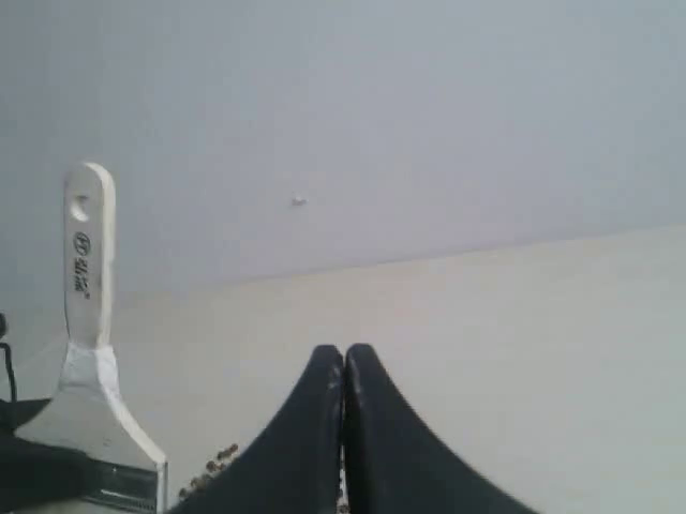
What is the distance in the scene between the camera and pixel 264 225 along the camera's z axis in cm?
81.3

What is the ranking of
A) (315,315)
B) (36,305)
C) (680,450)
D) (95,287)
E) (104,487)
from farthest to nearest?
(36,305) → (315,315) → (680,450) → (104,487) → (95,287)

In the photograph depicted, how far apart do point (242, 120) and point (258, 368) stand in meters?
0.337

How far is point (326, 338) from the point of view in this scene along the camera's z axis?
63.5 cm

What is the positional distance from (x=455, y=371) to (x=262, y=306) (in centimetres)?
35.2

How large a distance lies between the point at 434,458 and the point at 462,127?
589mm

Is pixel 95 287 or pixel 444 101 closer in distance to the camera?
pixel 95 287

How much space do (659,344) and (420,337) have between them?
0.220 metres

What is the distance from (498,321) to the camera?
1.794 feet

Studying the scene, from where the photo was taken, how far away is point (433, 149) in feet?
2.139

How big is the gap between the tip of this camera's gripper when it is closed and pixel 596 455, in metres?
0.331

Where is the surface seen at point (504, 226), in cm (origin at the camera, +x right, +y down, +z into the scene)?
(20.5, -1.2, 66.6)

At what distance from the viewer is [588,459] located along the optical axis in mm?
371

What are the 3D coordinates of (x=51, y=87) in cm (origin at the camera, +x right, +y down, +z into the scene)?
(-45.3, -23.4, 83.6)

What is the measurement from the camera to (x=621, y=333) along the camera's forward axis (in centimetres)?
47.1

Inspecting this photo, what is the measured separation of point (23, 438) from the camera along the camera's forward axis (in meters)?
0.290

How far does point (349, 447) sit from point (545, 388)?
15.45 inches

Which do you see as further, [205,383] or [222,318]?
[222,318]

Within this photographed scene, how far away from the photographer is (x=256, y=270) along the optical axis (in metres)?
0.863

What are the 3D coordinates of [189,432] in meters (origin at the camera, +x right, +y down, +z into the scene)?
(-0.161, 0.208, 0.565)

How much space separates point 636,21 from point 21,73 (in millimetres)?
860

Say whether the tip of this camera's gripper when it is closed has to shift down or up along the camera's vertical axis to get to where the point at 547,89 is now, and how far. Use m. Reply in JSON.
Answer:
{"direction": "up", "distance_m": 0.191}

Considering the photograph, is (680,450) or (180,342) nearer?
(680,450)

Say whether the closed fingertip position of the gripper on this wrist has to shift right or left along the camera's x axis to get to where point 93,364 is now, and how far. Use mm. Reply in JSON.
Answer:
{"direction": "left", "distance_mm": 129}

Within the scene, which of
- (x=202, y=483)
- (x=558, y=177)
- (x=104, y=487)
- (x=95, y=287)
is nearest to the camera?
(x=95, y=287)

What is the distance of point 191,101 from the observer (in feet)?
2.462

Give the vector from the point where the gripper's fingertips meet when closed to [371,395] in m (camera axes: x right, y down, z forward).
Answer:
(0.004, -0.006, -0.027)
